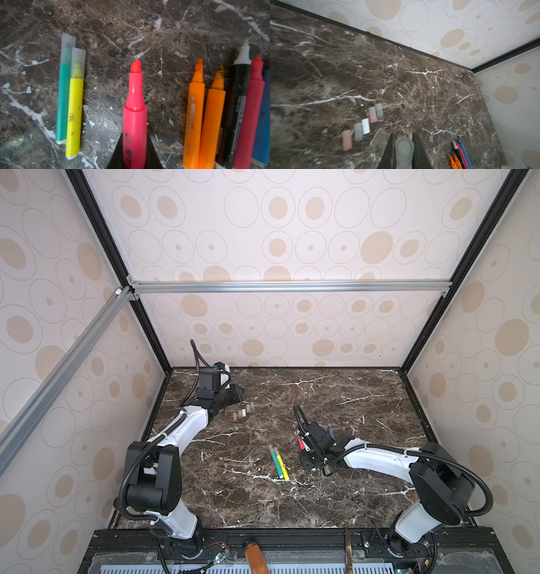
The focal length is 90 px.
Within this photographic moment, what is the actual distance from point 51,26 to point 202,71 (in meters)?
0.21

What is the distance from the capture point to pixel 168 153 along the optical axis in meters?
0.12

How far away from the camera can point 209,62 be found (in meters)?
0.12

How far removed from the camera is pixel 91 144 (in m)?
0.13

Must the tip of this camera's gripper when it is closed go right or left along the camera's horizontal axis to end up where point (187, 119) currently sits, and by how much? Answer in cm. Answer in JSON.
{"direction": "right", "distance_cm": 6.2}

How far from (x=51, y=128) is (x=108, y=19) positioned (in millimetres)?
166

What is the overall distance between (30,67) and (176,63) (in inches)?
8.17

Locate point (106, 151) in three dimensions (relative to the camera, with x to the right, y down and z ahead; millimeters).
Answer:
(-38, 86, 129)

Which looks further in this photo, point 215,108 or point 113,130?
point 113,130

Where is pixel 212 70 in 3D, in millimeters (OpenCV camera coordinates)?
(95, -15, 115)

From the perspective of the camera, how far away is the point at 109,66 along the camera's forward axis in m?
0.13

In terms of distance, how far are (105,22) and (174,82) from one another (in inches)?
4.61

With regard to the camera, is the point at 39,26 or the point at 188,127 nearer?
the point at 188,127

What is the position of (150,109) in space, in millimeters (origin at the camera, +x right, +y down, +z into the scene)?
(21, 31, 122)

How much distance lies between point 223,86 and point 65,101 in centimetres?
19.0

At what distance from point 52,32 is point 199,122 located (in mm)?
222

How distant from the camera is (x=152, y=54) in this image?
0.12 meters

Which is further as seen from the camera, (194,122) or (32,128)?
(32,128)

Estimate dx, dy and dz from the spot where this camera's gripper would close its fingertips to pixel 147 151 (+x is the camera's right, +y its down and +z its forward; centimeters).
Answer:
(0.9, -0.4, -2.5)

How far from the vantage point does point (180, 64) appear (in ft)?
0.39

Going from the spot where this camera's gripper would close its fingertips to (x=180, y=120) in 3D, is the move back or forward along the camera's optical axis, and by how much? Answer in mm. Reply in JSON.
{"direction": "forward", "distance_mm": 24}

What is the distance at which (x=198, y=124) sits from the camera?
0.345 feet

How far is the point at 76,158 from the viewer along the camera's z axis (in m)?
0.13

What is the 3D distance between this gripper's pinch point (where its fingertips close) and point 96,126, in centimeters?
6.4

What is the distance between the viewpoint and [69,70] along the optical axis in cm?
12.4
